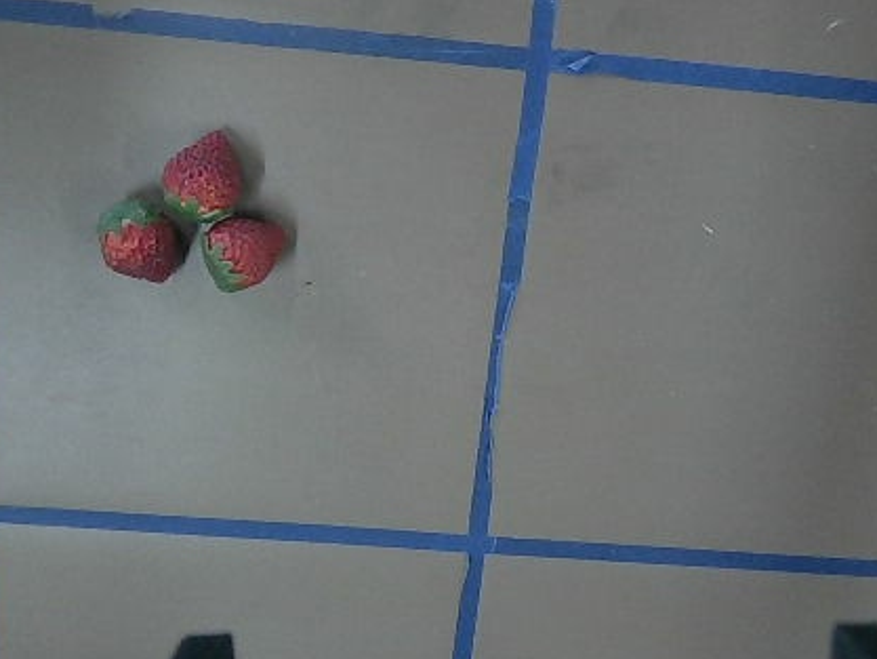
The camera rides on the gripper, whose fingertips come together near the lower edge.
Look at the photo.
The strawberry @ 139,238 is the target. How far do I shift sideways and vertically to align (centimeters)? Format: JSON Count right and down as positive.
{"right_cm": -14.7, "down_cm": -5.7}
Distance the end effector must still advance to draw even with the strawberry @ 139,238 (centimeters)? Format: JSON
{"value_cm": 25.7}
